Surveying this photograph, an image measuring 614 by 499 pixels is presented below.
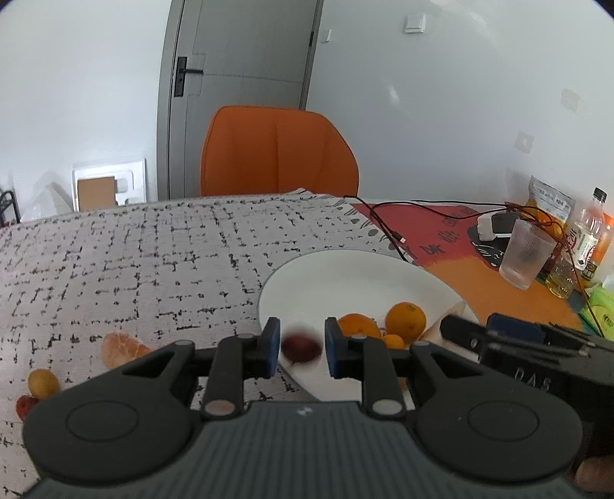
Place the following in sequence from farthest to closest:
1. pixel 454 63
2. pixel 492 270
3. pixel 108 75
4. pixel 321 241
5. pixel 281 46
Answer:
pixel 281 46, pixel 108 75, pixel 454 63, pixel 492 270, pixel 321 241

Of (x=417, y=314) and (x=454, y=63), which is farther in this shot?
(x=454, y=63)

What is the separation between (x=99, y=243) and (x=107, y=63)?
143.3 cm

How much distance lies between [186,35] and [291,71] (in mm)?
669

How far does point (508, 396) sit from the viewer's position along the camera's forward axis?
0.174 feet

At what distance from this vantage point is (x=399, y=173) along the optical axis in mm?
1046

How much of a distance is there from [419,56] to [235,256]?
40.47 inches

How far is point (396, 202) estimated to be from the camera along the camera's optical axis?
0.629m

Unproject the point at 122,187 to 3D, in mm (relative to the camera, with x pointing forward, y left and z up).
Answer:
(1366, 1040, 393)

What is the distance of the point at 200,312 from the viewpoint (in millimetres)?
247

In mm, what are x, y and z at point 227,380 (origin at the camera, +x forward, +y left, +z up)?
(71, 21, -34)

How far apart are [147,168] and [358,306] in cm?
157.9

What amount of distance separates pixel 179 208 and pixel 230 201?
91 millimetres

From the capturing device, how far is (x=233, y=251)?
1.106 feet

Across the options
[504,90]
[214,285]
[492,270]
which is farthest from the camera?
[504,90]

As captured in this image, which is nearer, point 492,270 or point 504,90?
point 492,270

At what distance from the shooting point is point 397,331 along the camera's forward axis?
234 mm

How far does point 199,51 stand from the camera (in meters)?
1.173

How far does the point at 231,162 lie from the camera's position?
0.662 meters

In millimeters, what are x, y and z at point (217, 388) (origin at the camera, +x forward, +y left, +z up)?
(67, 23, -35)

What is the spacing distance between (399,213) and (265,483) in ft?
1.928

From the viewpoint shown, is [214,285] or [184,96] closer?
[214,285]

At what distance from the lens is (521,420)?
4.3 cm
